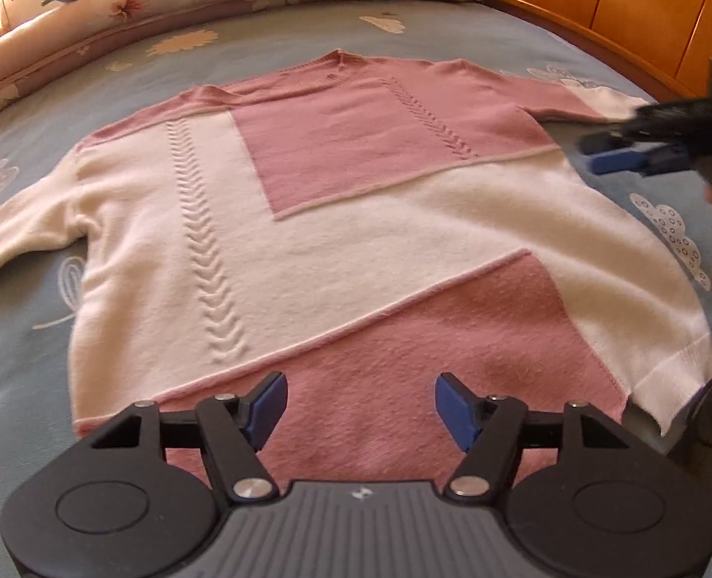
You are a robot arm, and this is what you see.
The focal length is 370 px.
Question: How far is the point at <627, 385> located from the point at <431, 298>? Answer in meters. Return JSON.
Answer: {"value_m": 0.141}

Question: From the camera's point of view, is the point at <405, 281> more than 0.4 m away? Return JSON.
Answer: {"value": false}

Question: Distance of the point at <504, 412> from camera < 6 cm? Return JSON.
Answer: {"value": false}

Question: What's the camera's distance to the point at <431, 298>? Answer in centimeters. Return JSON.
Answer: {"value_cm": 20.6}

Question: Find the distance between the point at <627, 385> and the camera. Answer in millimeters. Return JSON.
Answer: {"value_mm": 179}

